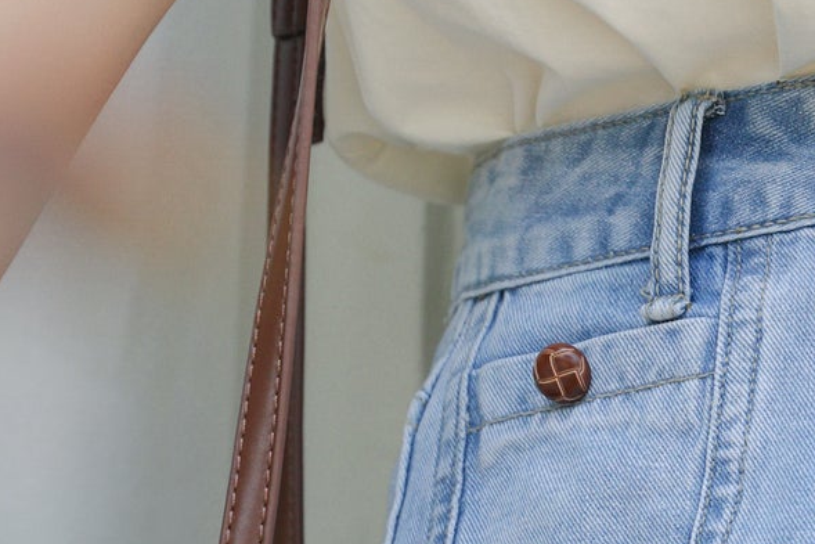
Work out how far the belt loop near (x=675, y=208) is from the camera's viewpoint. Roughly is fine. roughly 101 cm
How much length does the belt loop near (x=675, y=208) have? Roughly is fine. roughly 6 cm
